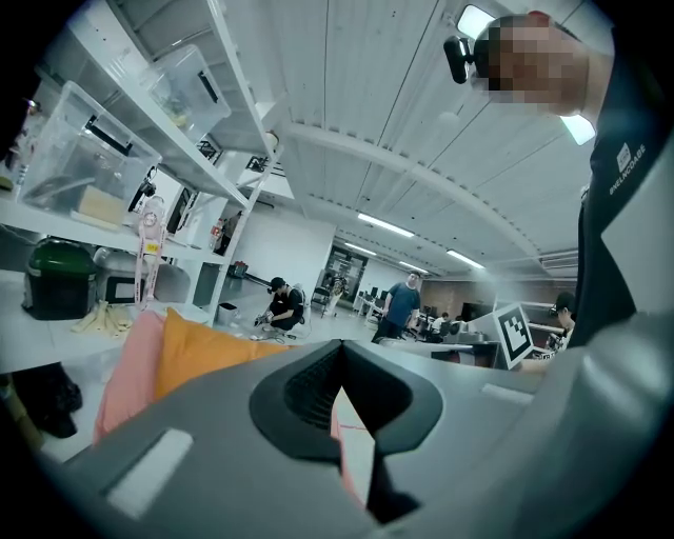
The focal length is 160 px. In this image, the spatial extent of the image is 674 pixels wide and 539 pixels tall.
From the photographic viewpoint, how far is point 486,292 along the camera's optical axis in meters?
3.480

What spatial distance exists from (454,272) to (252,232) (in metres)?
6.652

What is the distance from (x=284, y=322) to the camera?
224.0 cm

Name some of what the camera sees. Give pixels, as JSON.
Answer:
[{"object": "cushion", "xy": [204, 353]}]

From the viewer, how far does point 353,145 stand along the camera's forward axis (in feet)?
5.588

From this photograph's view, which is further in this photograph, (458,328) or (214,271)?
(214,271)

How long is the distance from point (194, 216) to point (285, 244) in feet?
11.804

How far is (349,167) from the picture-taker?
2363 mm

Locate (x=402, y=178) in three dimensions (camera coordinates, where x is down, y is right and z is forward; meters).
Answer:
(-1.142, 0.830, 1.856)

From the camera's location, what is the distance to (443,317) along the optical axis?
4.265 meters

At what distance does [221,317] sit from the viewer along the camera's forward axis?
72.75 inches

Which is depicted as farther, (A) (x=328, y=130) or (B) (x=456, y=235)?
(B) (x=456, y=235)

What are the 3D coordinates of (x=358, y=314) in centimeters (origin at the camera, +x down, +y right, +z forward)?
(158.5, 61.1, 495.4)

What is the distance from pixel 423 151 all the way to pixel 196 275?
8.906ft

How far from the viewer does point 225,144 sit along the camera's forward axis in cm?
95.8

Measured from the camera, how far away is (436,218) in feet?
9.255

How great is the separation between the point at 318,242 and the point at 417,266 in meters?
3.282

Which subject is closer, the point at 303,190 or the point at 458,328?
the point at 458,328
